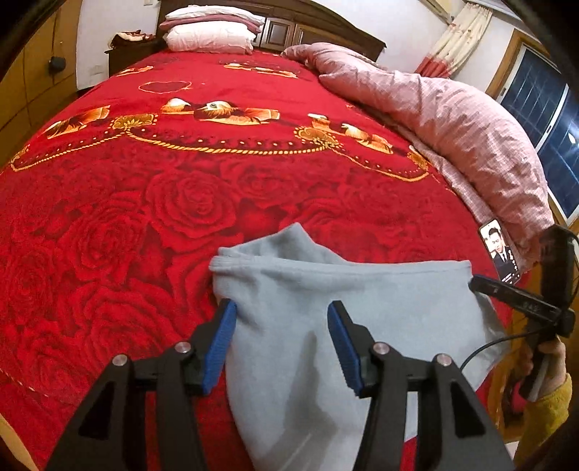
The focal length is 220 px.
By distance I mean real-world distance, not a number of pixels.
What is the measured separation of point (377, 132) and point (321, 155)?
298 millimetres

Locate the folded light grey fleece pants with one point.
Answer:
[322,326]

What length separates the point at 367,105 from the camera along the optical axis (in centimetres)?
58.0

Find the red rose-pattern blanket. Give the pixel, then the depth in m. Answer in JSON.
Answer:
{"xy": [152, 203], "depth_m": 0.166}

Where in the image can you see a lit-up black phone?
[501, 254]

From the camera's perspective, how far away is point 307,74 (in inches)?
31.19

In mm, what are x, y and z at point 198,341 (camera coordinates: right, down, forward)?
(-34, 39, 82)

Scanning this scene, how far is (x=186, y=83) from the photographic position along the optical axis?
0.406 metres

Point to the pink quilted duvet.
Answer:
(452, 123)

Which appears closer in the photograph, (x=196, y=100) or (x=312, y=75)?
(x=196, y=100)

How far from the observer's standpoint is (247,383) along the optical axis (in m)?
0.109

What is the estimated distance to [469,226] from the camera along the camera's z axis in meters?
0.338

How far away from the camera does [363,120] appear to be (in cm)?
47.7

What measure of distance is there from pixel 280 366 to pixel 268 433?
4.4cm

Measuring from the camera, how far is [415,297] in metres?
0.163

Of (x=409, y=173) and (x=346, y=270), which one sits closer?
(x=346, y=270)

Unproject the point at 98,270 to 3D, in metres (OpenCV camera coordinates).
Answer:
(-0.133, 0.017, 0.121)

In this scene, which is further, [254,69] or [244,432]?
[254,69]

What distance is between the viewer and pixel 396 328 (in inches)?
5.81

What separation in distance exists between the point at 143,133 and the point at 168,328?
0.842 feet

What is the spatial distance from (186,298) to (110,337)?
0.204 ft
